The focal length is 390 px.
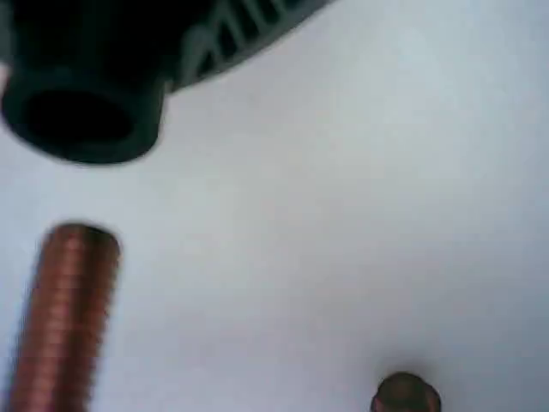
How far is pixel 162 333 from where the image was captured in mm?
191

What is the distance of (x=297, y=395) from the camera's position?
0.609 feet

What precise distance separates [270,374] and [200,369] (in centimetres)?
3.3

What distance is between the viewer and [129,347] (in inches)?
7.36

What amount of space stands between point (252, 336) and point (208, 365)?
24 millimetres

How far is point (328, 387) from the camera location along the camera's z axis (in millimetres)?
189

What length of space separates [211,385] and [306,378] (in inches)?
1.79

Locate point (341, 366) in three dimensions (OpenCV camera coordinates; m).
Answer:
(0.035, 0.082, 0.192)

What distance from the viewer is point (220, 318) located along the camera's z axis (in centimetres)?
19.4

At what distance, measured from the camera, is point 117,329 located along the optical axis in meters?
0.191

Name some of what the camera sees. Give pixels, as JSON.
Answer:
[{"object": "sleeve", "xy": [81, 116]}]

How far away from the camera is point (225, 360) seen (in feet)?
0.615

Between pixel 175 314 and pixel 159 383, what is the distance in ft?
0.102

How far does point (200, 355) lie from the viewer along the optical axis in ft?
0.615

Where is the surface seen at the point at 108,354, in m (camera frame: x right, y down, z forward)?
(-0.076, 0.073, 0.184)
